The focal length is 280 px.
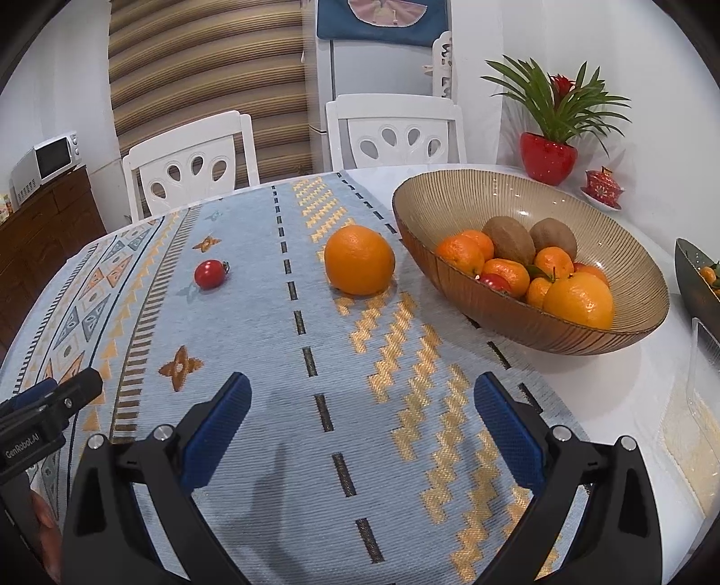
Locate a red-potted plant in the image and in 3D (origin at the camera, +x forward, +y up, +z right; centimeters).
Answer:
(551, 135), at (45.4, 38.2, 44.7)

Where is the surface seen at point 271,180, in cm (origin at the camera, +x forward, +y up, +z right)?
(158.8, 74.8, -56.9)

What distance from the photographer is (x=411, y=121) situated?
1.916ft

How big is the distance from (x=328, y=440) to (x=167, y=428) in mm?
98

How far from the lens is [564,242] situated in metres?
0.22

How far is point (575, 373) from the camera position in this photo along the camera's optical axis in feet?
0.52

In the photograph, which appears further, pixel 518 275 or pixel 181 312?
pixel 181 312

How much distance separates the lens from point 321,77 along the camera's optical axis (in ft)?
2.64

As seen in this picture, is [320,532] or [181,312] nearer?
[320,532]

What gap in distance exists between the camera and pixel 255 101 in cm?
124.6

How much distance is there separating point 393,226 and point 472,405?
0.23 m

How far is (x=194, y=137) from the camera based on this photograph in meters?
0.49

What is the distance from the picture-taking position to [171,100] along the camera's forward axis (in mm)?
1037

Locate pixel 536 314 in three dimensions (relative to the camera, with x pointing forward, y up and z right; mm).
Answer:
(113, -8, 83)

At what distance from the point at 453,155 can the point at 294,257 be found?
23.34 inches

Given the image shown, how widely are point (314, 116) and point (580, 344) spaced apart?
4.229 ft

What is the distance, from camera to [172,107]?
107.1cm

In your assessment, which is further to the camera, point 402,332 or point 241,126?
point 241,126
